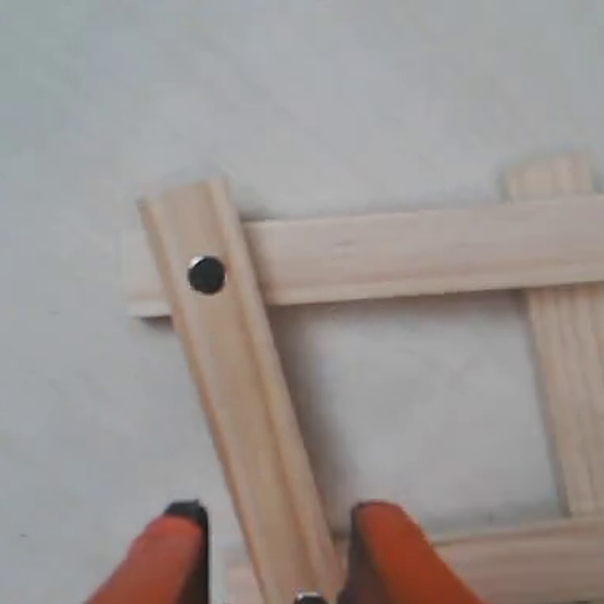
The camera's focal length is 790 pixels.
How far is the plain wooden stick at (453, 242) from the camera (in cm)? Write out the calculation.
True size ≈ 1.6 cm
Edge pixels: (451, 210), (457, 291)
Size in the image = √((457 - 451)² + (291 - 210)²) = 81 px
Distance from the camera = focal length × true size / size in the image = 790 × 1.6 / 81 = 15.6 cm
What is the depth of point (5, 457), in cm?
16.6
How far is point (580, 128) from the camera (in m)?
0.171
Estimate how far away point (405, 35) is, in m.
0.162
